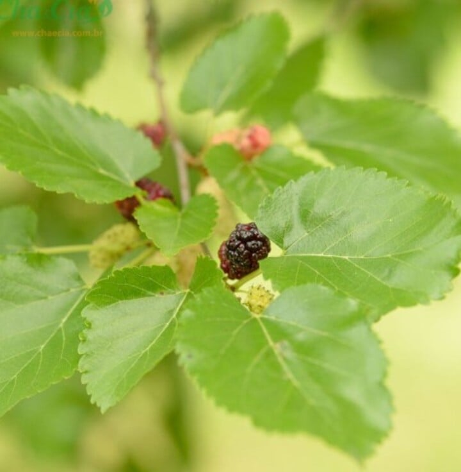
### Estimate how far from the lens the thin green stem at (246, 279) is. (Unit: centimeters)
around 34.2 centimeters

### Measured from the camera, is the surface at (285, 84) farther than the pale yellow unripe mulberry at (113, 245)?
yes

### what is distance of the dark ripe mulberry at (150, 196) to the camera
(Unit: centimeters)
around 38.4 centimeters

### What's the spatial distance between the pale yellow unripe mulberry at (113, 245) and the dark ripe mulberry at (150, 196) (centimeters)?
around 2.1 centimeters

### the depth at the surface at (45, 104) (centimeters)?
around 38.5 centimeters

